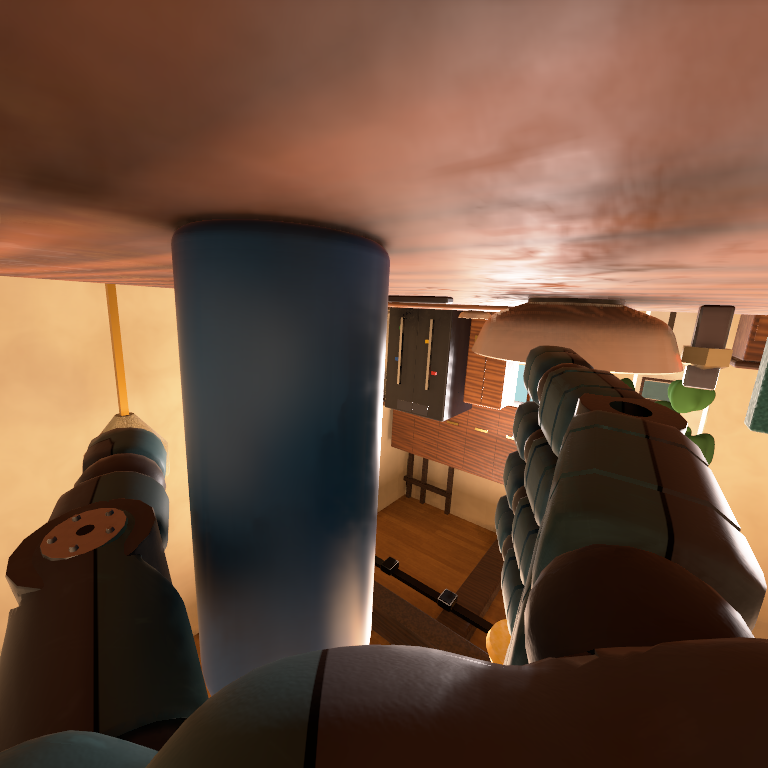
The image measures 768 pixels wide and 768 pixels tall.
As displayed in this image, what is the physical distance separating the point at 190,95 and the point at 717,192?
0.072 m

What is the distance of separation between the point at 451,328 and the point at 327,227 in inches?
150.49

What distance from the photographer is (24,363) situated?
2366mm

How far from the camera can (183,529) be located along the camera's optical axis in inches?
134.97

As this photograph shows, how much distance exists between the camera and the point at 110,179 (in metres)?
0.061

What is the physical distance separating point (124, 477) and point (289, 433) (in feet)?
0.242

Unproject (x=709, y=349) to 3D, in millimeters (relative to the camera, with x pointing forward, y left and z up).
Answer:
(326, -303, 32)

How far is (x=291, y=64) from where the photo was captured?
3.0 cm

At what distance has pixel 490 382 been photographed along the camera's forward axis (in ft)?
12.848

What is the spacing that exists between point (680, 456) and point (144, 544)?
0.426 feet

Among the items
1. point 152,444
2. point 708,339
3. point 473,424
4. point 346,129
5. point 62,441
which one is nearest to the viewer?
point 346,129

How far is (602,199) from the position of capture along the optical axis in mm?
58

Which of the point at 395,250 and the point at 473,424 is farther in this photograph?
the point at 473,424

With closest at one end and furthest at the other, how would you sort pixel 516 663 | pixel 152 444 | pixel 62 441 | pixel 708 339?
1. pixel 516 663
2. pixel 152 444
3. pixel 708 339
4. pixel 62 441

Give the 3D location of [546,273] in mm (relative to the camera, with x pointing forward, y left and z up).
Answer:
(160, -74, 50)

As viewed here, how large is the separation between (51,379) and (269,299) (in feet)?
10.994

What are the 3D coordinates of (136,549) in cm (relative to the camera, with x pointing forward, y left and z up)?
(9.3, 6.5, -4.4)

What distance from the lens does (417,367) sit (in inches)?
161.97

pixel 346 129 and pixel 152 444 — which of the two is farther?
pixel 152 444

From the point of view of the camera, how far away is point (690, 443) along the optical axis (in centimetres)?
7.7

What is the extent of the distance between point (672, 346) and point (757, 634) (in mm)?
6079

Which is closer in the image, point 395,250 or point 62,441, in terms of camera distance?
point 395,250

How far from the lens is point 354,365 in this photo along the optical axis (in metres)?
0.096
